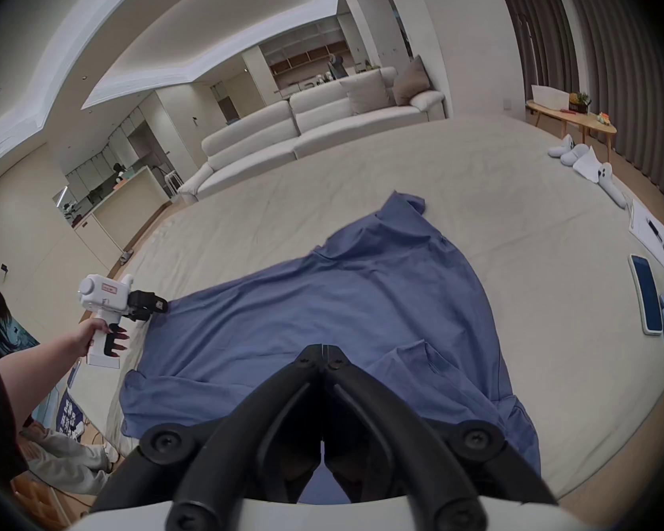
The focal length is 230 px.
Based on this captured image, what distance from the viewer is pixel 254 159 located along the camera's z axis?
191.3 centimetres

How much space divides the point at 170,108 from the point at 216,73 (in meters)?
2.045

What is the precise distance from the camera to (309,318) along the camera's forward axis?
328mm

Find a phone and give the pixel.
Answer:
(646, 299)

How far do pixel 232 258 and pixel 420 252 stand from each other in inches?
16.61

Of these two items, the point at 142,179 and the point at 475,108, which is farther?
the point at 142,179

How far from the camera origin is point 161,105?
292.3 centimetres

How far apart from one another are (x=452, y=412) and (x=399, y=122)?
6.174 ft

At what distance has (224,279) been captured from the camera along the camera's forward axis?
46.9 cm

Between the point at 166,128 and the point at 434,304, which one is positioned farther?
the point at 166,128

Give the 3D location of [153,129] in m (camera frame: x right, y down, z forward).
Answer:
(-3.854, -2.916, 3.226)

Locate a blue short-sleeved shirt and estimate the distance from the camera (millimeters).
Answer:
(351, 320), 303 millimeters

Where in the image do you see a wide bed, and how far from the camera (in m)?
(455, 180), 0.454 m

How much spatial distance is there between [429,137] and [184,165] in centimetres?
519.2

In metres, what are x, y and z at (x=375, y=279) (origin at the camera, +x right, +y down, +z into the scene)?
(0.065, 0.021, 0.333)

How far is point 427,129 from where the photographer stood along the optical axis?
0.745m

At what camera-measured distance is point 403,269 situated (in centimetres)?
32.8

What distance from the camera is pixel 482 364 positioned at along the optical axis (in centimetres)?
19.9

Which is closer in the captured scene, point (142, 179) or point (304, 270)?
point (304, 270)

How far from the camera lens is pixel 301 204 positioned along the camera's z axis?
596 millimetres
